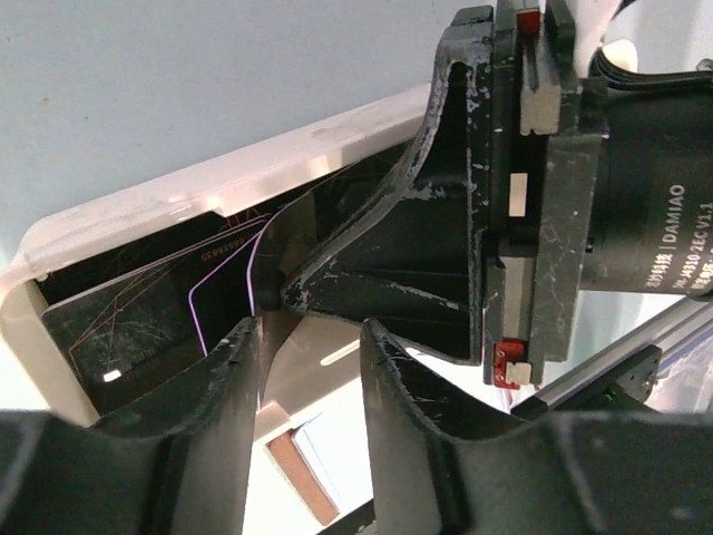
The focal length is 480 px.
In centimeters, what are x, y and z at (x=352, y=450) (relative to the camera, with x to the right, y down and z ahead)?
(-0.3, 11.1, 28.9)

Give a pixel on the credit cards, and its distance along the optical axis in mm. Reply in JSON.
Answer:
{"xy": [148, 318], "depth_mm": 159}

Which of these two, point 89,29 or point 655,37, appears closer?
point 89,29

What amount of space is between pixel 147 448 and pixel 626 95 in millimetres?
133

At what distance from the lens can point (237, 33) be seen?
178mm

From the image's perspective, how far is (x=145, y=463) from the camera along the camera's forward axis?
0.047 meters

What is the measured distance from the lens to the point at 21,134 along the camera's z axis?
0.149m

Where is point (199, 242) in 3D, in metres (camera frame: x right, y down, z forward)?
(-0.055, -0.009, 0.163)

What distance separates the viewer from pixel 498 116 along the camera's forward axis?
4.45 inches

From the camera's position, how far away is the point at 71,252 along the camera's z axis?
116mm

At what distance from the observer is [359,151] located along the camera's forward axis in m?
0.154

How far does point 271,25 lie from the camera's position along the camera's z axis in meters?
0.184

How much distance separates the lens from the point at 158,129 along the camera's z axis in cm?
17.4

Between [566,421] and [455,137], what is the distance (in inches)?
3.95

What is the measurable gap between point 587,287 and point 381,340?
0.059 metres

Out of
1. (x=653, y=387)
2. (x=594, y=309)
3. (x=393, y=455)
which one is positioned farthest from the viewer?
(x=653, y=387)

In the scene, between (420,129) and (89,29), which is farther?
(89,29)

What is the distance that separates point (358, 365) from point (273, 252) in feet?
0.179
